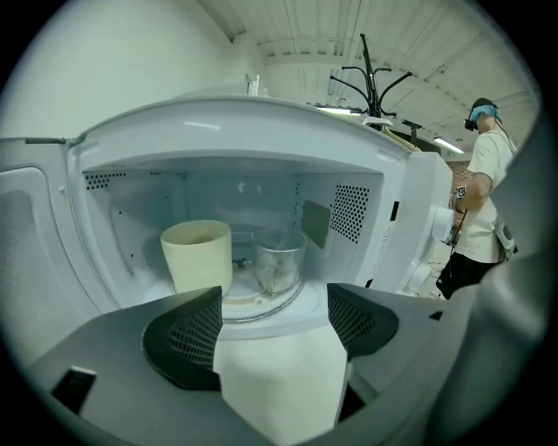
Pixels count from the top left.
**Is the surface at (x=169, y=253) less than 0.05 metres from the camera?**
no

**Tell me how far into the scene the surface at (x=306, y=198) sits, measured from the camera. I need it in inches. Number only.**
11.0

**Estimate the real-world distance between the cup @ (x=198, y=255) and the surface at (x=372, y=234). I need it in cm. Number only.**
17.9

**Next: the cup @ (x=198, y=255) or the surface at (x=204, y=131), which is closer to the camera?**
surface at (x=204, y=131)

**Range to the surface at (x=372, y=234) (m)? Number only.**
0.118

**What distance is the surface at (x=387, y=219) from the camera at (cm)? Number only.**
11.5

